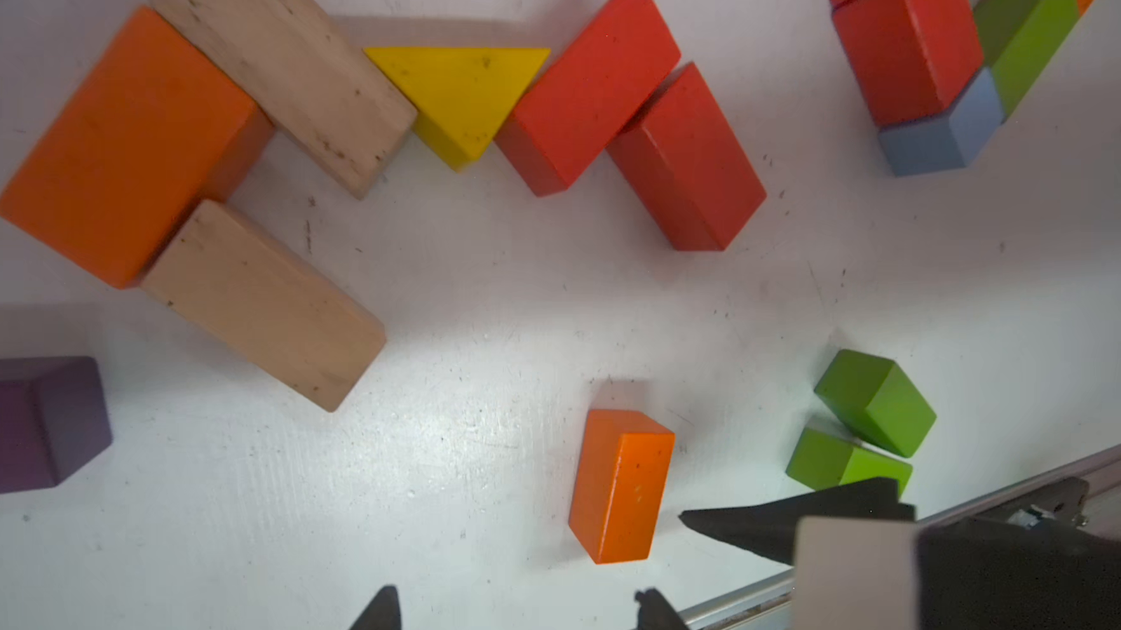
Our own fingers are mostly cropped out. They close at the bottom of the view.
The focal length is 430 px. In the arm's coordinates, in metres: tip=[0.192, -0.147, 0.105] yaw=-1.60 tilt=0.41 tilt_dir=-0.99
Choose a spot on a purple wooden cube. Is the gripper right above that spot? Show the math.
Purple wooden cube: pixel (18, 436)
Going straight down, the gripper lands at: (437, 445)
Gap right in the picture ≈ -0.115 m
Gap up in the picture ≈ 0.030 m
Picture right, in the arm's axes = (cos(yaw), sin(yaw)) = (cos(-1.60), sin(-1.60)) = (-0.029, -1.000)
Picture up, in the arm's axes = (-sin(yaw), cos(yaw)) = (1.000, -0.029)
Move = gap right × picture right + gap up × picture up = -0.115 × (-0.029, -1.000) + 0.030 × (1.000, -0.029) = (0.033, 0.114) m
Target = tip + move = (0.192, -0.147) + (0.033, 0.114) = (0.225, -0.033) m
Length of the move = √(0.033² + 0.114²) = 0.119 m
Lined up (within 0.02 m)? 0.119 ≥ 0.02, so no
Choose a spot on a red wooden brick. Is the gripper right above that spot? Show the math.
Red wooden brick: pixel (611, 68)
Going straight down, the gripper lands at: (437, 445)
Gap right in the picture ≈ 0.055 m
Gap up in the picture ≈ 0.128 m
Picture right, in the arm's axes = (cos(yaw), sin(yaw)) = (cos(-1.60), sin(-1.60)) = (-0.029, -1.000)
Picture up, in the arm's axes = (-sin(yaw), cos(yaw)) = (1.000, -0.029)
Move = gap right × picture right + gap up × picture up = 0.055 × (-0.029, -1.000) + 0.128 × (1.000, -0.029) = (0.126, -0.059) m
Target = tip + move = (0.192, -0.147) + (0.126, -0.059) = (0.318, -0.206) m
Length of the move = √(0.126² + (-0.059)²) = 0.139 m
Lined up (within 0.02 m)? 0.139 ≥ 0.02, so no
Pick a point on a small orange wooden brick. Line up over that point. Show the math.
Small orange wooden brick: pixel (628, 442)
Going straight down, the gripper lands at: (437, 445)
Gap right in the picture ≈ 0.074 m
Gap up in the picture ≈ 0.002 m
Picture right, in the arm's axes = (cos(yaw), sin(yaw)) = (cos(-1.60), sin(-1.60)) = (-0.029, -1.000)
Picture up, in the arm's axes = (-sin(yaw), cos(yaw)) = (1.000, -0.029)
Move = gap right × picture right + gap up × picture up = 0.074 × (-0.029, -1.000) + 0.002 × (1.000, -0.029) = (0.000, -0.074) m
Target = tip + move = (0.192, -0.147) + (0.000, -0.074) = (0.192, -0.221) m
Length of the move = √(0.000² + (-0.074)²) = 0.074 m
Lined up before moving (within 0.02 m)? 0.074 ≥ 0.02, so no
